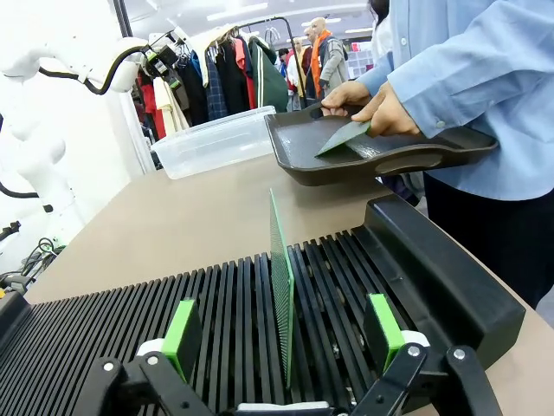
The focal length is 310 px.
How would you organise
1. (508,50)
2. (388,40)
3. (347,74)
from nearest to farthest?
(508,50), (388,40), (347,74)

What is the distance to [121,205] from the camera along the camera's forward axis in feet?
2.26

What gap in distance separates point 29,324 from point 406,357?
368mm

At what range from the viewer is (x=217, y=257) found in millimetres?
351

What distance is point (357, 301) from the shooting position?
20.8 centimetres

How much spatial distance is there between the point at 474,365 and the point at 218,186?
57.6 centimetres

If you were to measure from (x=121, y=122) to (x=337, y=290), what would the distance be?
208.3 centimetres

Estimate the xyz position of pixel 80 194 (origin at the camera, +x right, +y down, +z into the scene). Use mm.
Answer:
(-1333, -141, 1826)

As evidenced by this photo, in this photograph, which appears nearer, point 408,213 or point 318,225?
point 408,213

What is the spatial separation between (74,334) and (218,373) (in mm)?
163

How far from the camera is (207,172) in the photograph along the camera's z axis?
762mm

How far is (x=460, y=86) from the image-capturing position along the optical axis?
287 millimetres

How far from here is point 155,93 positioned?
5.911 ft

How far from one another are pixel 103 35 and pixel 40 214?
1.27m

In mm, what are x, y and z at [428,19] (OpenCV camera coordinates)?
(221, -285, 353)

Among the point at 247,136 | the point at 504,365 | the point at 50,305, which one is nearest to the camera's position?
the point at 504,365

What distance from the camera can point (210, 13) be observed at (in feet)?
14.11

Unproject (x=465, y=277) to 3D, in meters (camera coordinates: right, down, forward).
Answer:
(0.111, 0.037, 0.158)

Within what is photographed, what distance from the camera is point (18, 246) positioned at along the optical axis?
1.03 m

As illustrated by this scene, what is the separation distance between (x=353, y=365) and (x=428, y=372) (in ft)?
0.26

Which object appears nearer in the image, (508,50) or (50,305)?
(508,50)

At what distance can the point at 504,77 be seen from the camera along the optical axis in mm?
256

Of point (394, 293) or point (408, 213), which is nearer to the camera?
point (394, 293)
